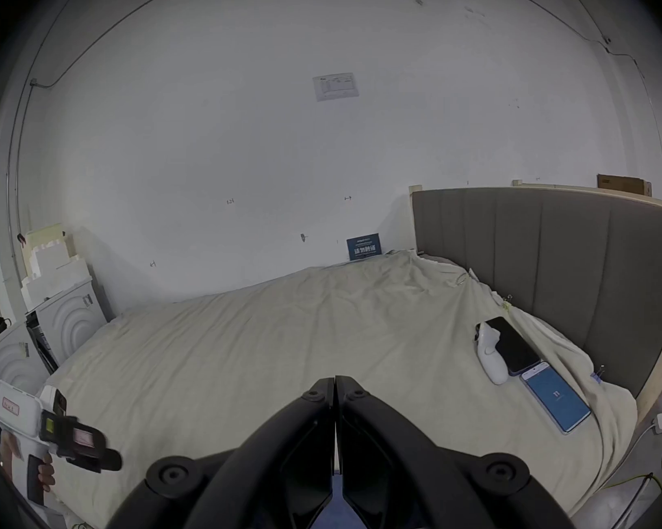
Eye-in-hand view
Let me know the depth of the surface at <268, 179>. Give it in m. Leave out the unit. 1.115
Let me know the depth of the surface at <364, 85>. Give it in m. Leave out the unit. 1.003
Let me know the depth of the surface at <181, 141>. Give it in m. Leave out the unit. 1.012
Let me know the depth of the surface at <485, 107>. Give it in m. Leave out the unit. 1.033
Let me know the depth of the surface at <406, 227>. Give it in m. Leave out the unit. 1.215
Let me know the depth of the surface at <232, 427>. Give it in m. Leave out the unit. 0.331
